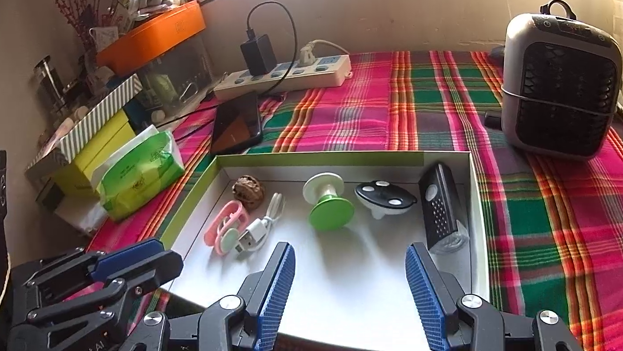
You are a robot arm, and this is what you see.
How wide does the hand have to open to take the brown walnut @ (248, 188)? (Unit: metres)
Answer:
0.031 metres
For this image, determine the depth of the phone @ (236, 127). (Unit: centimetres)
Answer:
34.9 centimetres
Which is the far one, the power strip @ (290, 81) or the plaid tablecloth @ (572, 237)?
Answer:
the power strip
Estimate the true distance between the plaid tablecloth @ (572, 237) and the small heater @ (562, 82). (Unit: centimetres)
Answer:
12.6 centimetres
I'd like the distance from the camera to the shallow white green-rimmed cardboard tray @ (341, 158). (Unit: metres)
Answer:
0.226 metres
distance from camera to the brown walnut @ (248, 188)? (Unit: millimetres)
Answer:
228 millimetres
